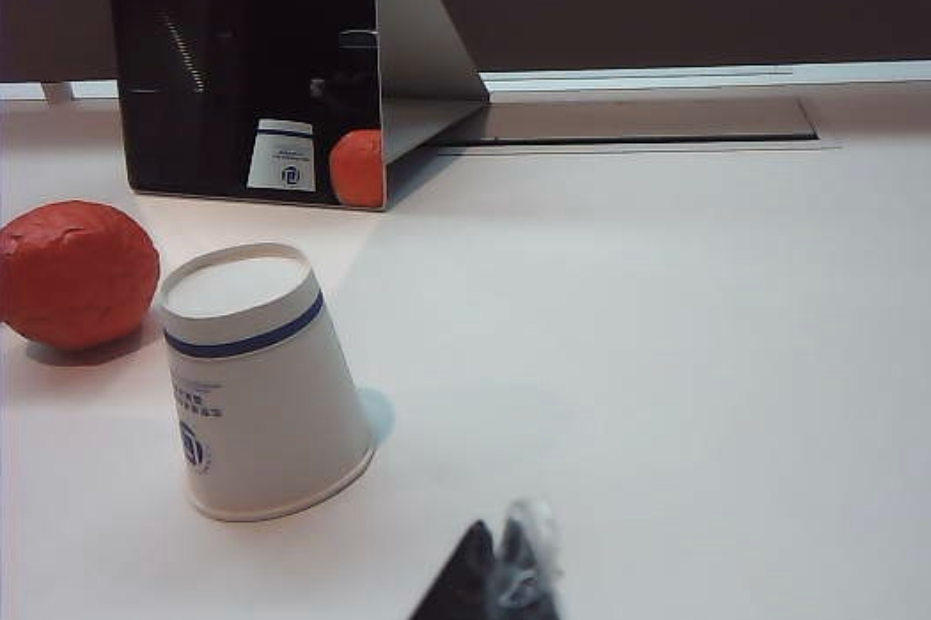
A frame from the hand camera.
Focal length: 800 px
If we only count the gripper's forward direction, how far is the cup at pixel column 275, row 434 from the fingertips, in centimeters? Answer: 14.7
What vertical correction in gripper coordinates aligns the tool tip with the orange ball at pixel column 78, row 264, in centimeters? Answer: down 13.3
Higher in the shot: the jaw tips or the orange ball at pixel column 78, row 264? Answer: The orange ball at pixel column 78, row 264.
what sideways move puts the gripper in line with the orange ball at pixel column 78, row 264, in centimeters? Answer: left 22.7
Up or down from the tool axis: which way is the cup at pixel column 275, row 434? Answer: down
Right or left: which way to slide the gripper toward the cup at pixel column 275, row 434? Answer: left
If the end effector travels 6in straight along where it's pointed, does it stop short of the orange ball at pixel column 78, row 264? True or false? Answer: True.
